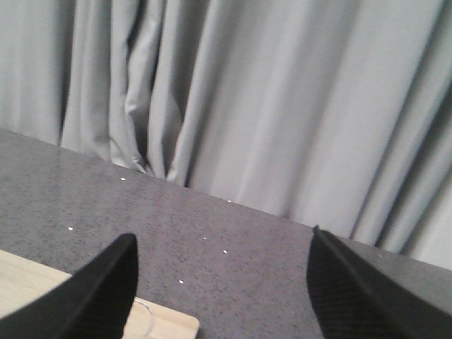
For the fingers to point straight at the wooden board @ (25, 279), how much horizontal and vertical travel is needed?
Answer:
Move 8.8 inches left and 7.4 inches down.
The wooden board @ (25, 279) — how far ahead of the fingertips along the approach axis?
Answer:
About 8.7 inches.
